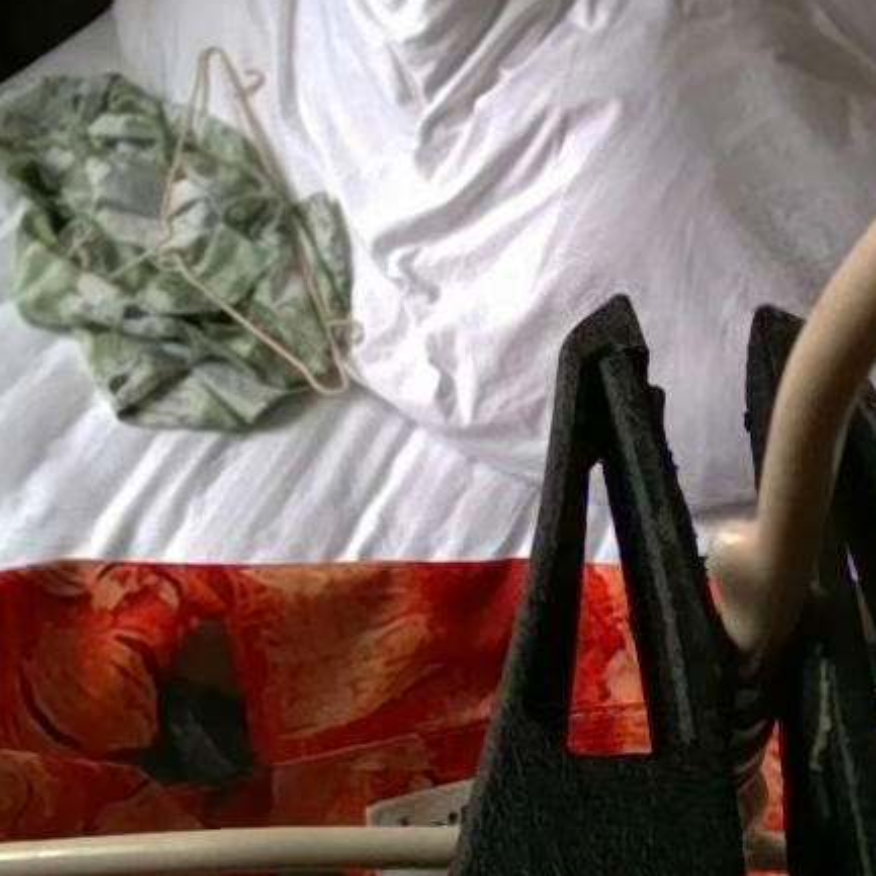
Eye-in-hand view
Q1. Determine the physical width of the pale green patterned garment.
[a] 252 millimetres
[b] 478 millimetres
A1. [a]

Q2. Depth of the pale green patterned garment from the viewer?
[a] 1180 millimetres
[b] 1921 millimetres
A2. [a]

